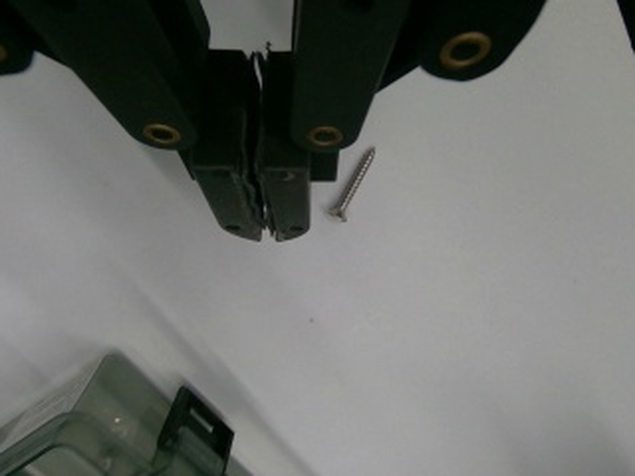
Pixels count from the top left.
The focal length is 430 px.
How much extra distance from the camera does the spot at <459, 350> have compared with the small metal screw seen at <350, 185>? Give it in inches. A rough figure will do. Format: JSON {"answer_in": 1}
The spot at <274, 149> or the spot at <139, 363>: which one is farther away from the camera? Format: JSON {"answer": "spot at <139, 363>"}
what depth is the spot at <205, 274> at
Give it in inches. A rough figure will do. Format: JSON {"answer_in": 5}
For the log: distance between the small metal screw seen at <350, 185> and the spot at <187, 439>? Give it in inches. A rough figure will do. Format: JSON {"answer_in": 4}
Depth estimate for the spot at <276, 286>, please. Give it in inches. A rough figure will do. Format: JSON {"answer_in": 6}
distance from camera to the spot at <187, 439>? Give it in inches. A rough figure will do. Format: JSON {"answer_in": 5}
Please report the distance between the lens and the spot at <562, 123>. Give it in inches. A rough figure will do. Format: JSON {"answer_in": 5}
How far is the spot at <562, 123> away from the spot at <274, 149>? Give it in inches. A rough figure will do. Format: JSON {"answer_in": 4}
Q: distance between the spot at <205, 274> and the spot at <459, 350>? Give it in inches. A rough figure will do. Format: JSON {"answer_in": 4}
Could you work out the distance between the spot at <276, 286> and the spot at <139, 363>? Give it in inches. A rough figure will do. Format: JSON {"answer_in": 2}
